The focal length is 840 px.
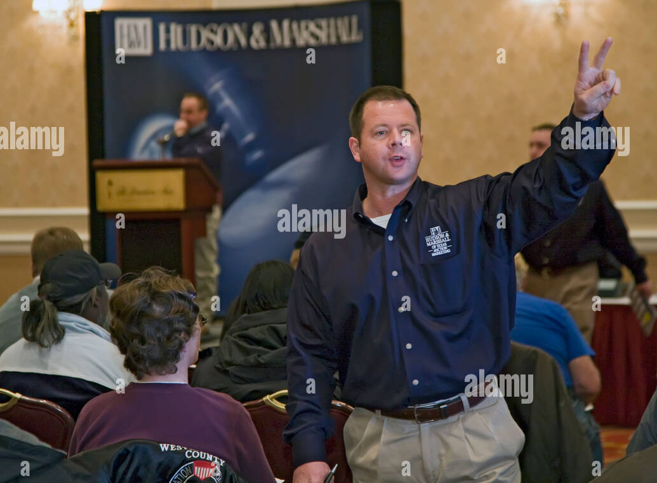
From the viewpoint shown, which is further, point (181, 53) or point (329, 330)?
point (181, 53)

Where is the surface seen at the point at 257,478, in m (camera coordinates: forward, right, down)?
(1.79, -0.15, 0.51)

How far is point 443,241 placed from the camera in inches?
72.4

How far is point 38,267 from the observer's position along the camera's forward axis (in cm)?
355

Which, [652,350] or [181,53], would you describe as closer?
[652,350]

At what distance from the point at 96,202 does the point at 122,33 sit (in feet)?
4.34

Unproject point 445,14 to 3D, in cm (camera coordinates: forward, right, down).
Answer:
(676, 93, -180)

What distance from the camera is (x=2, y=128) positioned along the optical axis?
7.23 m

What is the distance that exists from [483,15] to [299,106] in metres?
1.70

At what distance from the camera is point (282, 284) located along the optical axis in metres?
2.69

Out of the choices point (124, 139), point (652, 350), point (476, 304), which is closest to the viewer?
point (476, 304)

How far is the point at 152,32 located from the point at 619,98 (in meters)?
3.62

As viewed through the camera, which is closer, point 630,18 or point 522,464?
point 522,464

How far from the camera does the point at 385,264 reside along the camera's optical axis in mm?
1857

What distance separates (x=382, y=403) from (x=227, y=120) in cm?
485

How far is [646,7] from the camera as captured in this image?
6.53 metres

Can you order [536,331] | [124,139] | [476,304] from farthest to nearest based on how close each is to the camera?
[124,139], [536,331], [476,304]

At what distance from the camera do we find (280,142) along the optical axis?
637 centimetres

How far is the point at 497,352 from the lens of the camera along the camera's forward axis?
6.05ft

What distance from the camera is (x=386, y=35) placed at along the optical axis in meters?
5.91

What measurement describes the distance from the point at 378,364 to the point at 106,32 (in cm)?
485

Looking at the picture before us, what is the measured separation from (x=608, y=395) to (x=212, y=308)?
8.79 feet

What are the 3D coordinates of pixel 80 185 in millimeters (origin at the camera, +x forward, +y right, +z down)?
(7137, -2104, -480)
